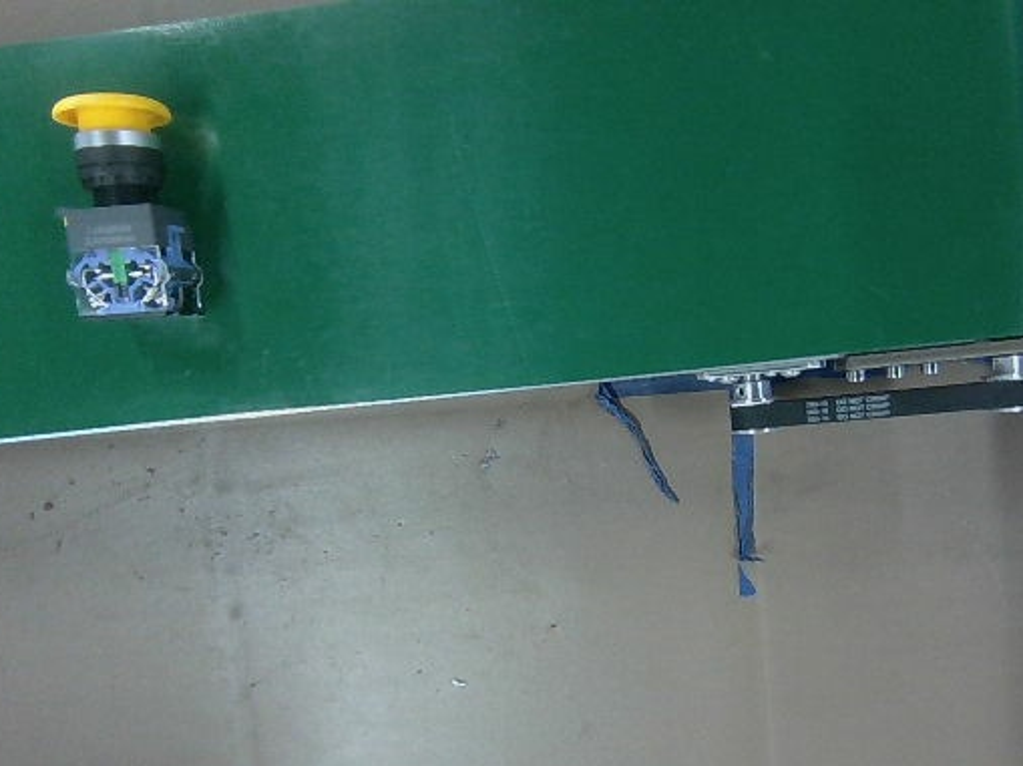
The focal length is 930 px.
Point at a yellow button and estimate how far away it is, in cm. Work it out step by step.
Position in the image: (87, 111)
Edge pixels: (53, 110), (169, 113)
Span in pixels = √((169 − 53)² + (113 − 110)²) = 116 px
Real span ≈ 4.1 cm
Distance from the camera = focal length × real span ÷ span in pixels = 930 × 4.1 ÷ 116 = 32.9 cm
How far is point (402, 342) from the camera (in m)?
0.360
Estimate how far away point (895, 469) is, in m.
0.428
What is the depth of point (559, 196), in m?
0.355
